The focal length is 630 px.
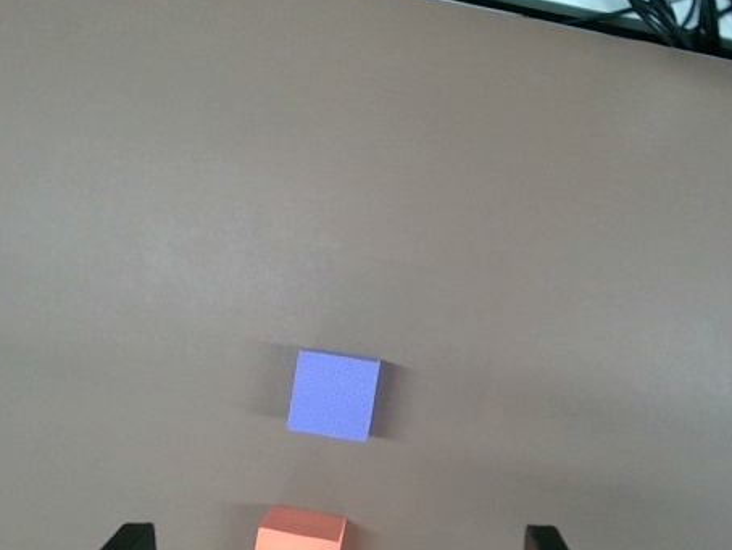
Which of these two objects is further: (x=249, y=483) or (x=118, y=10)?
(x=118, y=10)

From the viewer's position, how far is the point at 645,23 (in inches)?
20.57

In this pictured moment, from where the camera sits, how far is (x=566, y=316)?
517mm

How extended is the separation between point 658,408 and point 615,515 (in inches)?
3.79

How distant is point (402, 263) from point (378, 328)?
58 millimetres

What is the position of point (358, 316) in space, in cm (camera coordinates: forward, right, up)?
(52.6, -0.6, -3.6)

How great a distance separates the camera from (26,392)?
21.07 inches

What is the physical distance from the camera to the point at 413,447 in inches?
20.29

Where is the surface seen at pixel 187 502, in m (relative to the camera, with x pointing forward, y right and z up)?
(0.521, -0.152, -0.194)

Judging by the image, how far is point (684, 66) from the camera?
1.734ft

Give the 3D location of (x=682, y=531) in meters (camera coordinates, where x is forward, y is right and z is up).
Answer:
(0.498, 0.265, -0.214)

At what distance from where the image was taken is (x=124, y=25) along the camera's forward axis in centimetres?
55.5

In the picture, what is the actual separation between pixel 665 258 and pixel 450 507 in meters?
0.274

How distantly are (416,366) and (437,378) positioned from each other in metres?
0.020

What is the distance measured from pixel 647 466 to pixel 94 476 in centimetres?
46.9

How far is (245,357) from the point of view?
528 mm

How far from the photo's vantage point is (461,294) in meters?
0.523

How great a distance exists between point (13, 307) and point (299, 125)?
0.292 meters

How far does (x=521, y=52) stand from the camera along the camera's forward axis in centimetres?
53.6

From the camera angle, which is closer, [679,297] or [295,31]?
[679,297]
